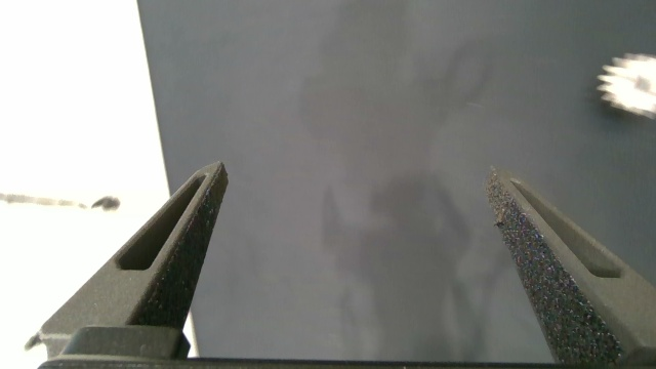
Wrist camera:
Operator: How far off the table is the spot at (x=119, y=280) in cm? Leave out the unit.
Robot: 25.6
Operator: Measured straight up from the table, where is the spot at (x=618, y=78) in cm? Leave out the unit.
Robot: 2.5
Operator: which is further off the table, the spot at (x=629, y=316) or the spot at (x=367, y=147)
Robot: spot at (x=629, y=316)
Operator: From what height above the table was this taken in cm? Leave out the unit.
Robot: 31.6
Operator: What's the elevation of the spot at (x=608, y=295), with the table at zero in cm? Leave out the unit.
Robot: 23.3
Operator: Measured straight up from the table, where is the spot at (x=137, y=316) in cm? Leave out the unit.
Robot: 26.0
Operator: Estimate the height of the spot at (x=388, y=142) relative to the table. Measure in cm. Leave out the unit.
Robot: 0.0
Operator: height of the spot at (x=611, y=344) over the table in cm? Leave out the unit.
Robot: 24.1
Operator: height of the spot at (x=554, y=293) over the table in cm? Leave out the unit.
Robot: 22.3
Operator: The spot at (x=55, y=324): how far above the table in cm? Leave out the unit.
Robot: 26.6
